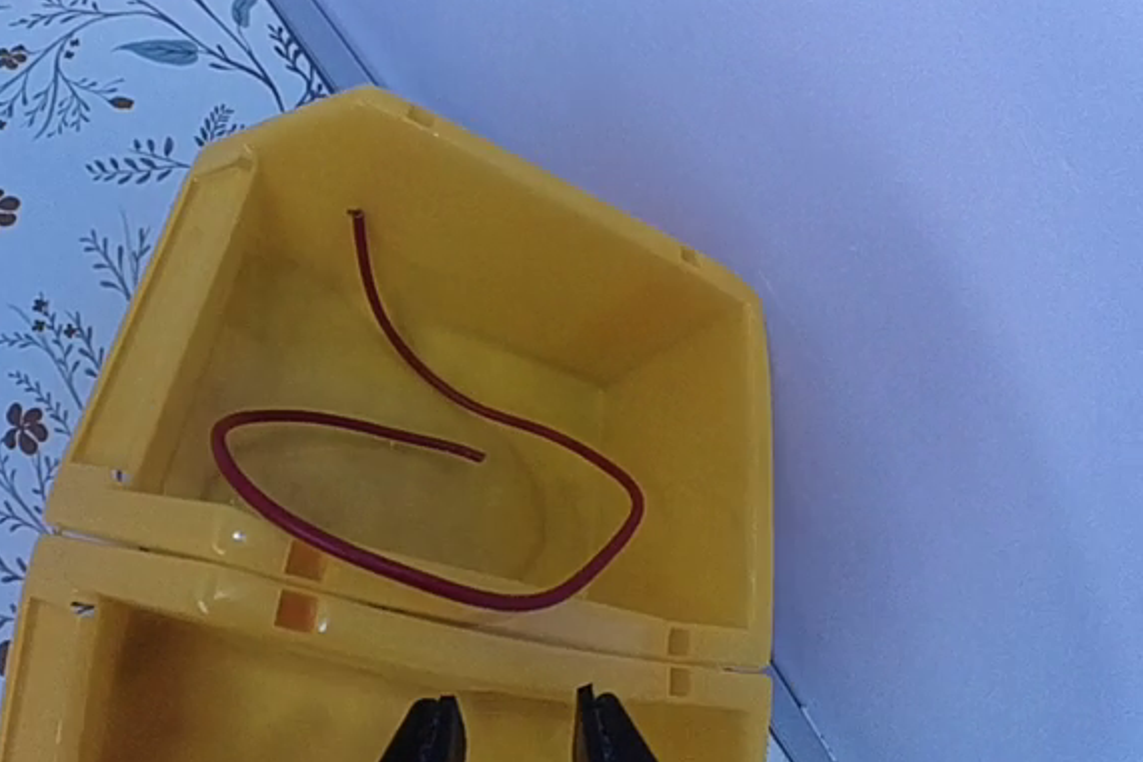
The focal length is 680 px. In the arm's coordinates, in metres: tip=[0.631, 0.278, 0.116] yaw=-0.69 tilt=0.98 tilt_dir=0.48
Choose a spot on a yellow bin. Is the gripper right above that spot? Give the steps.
Yellow bin: at (553, 307)
Spot straight below the gripper: (333, 695)
Gap right in the picture ≈ 0.055 m
Gap up in the picture ≈ 0.120 m
Picture right, in the arm's axes = (cos(yaw), sin(yaw)) = (cos(-0.69), sin(-0.69)) = (0.771, -0.637)
Picture up, in the arm's axes = (-sin(yaw), cos(yaw)) = (0.637, 0.771)
Move = gap right * picture right + gap up * picture up = 0.055 * (0.771, -0.637) + 0.120 * (0.637, 0.771) = (0.119, 0.057) m
New position = tip + move = (0.631, 0.278) + (0.119, 0.057) = (0.750, 0.335) m
Distance to move = sqrt(0.119^2 + 0.057^2) = 0.132 m
Lined up (within 0.02 m)? 0.132 >= 0.02, so no
